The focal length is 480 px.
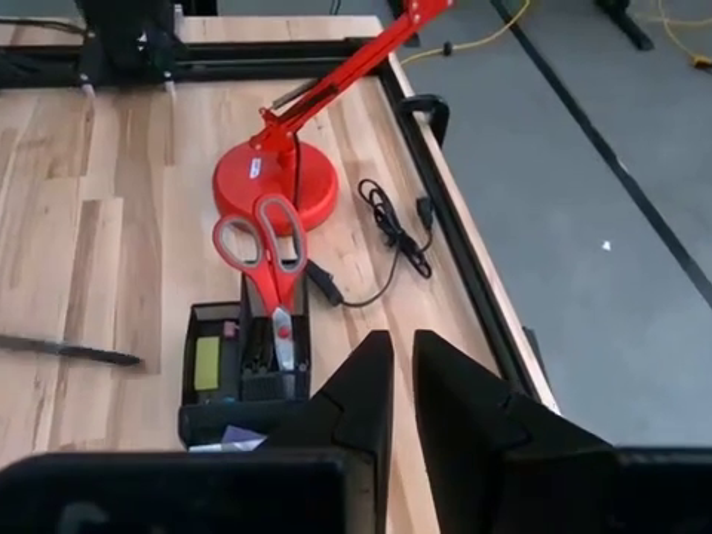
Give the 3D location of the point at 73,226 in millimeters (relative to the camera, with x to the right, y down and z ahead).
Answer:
(-312, -45, 531)

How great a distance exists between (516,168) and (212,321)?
180.6 cm

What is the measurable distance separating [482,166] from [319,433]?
6.726ft

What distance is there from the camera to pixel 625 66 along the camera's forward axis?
262.1 cm

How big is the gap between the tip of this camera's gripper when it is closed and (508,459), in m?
0.054

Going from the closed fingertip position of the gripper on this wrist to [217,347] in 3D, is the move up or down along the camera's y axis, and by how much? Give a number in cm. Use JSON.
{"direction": "down", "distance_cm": 5.8}

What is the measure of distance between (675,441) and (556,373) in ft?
1.222

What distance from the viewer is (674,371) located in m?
1.510

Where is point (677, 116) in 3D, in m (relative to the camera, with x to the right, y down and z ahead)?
(1.625, -0.762, 2.389)

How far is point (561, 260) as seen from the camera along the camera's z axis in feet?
5.705

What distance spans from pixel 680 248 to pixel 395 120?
1660 millimetres

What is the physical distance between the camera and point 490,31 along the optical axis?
2.680 metres

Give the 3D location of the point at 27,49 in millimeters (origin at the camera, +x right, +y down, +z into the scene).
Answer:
(-466, -308, 682)

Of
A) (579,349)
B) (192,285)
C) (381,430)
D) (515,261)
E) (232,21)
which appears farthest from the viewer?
(515,261)

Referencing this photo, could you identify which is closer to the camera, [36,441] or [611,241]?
[36,441]

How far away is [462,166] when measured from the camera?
1979 mm

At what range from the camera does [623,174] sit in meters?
2.066

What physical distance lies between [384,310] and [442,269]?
0.090 metres

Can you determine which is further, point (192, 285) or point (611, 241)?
point (611, 241)

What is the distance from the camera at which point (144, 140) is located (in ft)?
2.045

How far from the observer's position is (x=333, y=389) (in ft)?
0.245

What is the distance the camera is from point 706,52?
9.175 ft

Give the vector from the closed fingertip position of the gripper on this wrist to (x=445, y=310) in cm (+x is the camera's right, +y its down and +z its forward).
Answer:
(8.4, 2.8, 40.6)

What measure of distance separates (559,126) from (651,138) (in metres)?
0.457

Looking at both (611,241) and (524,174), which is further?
(524,174)

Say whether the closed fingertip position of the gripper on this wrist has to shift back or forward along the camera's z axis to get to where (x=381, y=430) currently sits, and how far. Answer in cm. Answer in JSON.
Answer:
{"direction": "back", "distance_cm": 4.3}

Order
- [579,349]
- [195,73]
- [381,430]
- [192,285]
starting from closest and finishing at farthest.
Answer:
1. [381,430]
2. [192,285]
3. [195,73]
4. [579,349]
